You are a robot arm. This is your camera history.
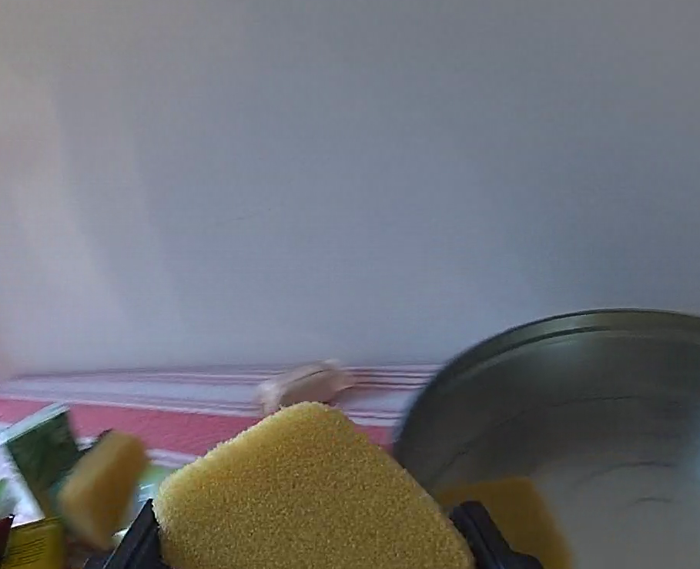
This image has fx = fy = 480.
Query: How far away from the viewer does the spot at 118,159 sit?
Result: 0.374 m.
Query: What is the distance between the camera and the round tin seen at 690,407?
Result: 0.215 m.
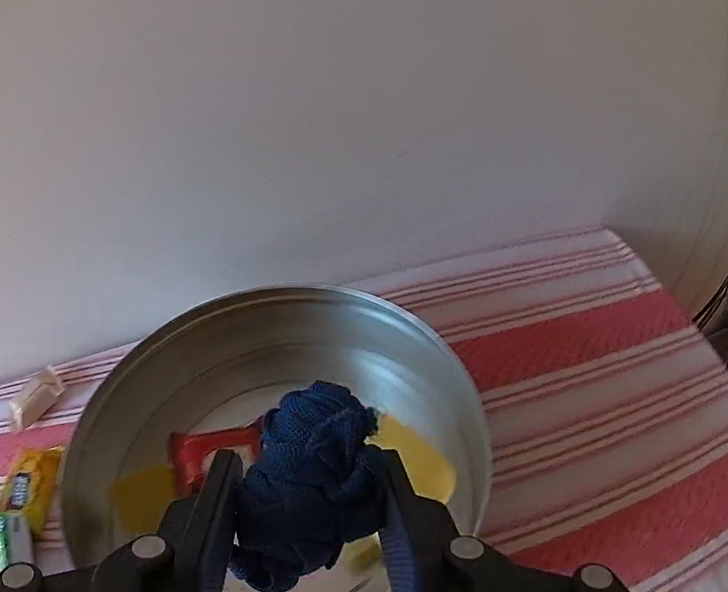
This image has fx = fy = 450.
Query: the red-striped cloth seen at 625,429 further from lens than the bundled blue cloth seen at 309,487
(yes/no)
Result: Yes.
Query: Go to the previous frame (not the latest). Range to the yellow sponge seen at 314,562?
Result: 0.087 m.
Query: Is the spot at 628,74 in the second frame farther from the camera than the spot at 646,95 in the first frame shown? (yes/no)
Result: Yes.
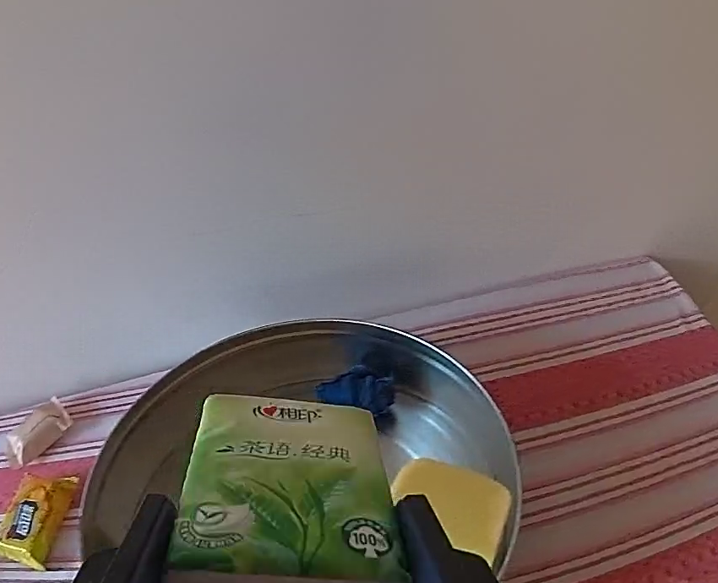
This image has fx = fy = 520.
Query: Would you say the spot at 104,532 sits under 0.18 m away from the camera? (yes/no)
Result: No.
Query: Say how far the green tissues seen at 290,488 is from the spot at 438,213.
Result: 0.329 m.
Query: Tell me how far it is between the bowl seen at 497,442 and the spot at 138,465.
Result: 0.236 m.
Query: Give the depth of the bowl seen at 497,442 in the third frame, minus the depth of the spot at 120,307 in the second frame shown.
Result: -0.082 m.
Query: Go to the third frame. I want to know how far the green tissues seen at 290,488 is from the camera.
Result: 0.103 m.
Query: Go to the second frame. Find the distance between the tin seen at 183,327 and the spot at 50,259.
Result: 0.150 m.
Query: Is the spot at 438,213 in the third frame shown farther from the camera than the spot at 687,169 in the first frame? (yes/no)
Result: Yes.
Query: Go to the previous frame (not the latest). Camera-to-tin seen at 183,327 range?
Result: 0.300 m.
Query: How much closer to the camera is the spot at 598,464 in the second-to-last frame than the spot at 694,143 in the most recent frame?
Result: 0.156 m.
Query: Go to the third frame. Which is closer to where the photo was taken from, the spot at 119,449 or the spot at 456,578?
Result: The spot at 456,578.
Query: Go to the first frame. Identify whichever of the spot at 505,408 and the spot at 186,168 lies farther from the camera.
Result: The spot at 186,168.
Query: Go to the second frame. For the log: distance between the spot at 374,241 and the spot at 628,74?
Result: 0.299 m.
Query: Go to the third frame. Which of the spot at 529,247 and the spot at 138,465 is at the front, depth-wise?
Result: The spot at 138,465.
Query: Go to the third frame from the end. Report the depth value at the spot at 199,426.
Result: 0.339 m.
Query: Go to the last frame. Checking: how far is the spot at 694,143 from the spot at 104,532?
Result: 0.576 m.
